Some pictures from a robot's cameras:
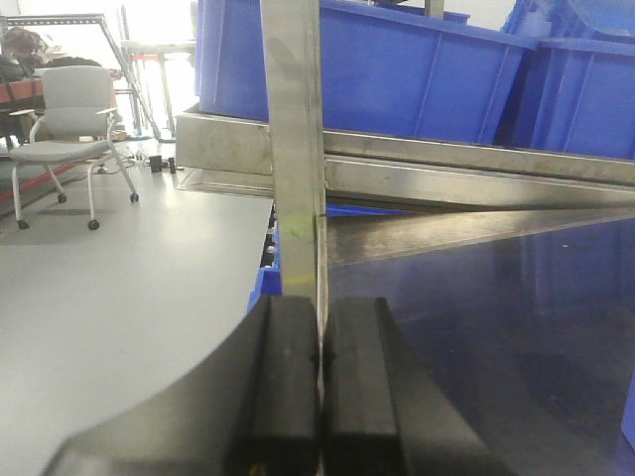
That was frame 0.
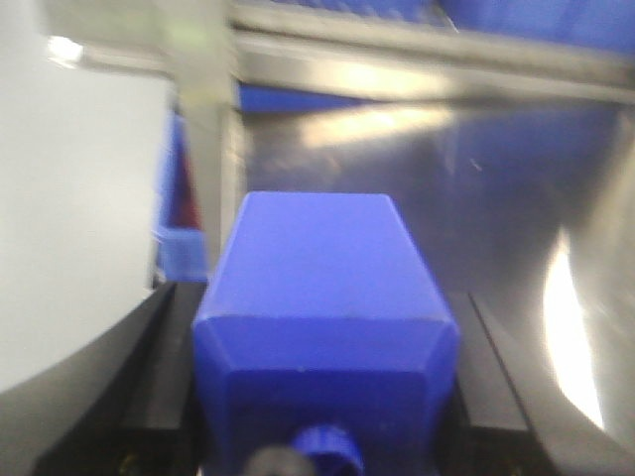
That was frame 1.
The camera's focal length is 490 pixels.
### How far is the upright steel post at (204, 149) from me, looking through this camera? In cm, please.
55.6

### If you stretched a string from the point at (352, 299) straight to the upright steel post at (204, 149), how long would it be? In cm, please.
49.7

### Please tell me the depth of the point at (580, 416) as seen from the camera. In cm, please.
7.7

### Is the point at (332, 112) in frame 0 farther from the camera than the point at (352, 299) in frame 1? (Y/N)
Y

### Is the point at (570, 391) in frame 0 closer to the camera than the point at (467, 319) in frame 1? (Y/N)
N

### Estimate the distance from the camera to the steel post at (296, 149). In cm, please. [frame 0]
58.3

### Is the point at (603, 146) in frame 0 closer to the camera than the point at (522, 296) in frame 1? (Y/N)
N

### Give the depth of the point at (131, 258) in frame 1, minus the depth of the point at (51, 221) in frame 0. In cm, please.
-132.6

